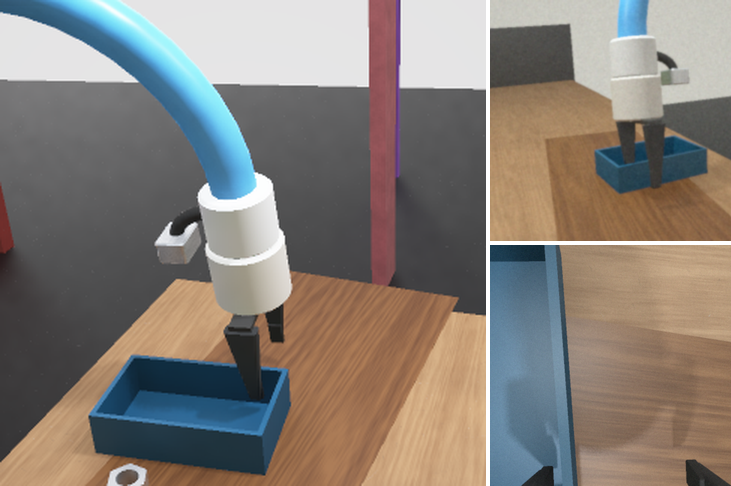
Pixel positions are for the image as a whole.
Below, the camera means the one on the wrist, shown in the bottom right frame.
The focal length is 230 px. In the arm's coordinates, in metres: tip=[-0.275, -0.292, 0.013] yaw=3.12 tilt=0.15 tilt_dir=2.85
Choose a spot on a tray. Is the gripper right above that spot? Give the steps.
Tray: at (512, 366)
Going straight down, the gripper lands at: (614, 456)
Gap right in the image ~ -0.062 m
Gap up in the image ~ 0.066 m
Image right, in the arm's axes = (cos(yaw), sin(yaw)) = (cos(3.12), sin(3.12)) = (-1.000, 0.022)
Image up, in the arm's axes = (-sin(yaw), cos(yaw)) = (-0.022, -1.000)
Move = gap right * image right + gap up * image up = -0.062 * (-1.000, 0.022) + 0.066 * (-0.022, -1.000) = (0.061, -0.067) m
New position = tip + move = (-0.275, -0.292) + (0.061, -0.067) = (-0.214, -0.359) m
Distance to move = sqrt(0.061**2 + (-0.067)**2) = 0.091 m
Lined up (within 0.02 m)? 0.091 >= 0.02, so no
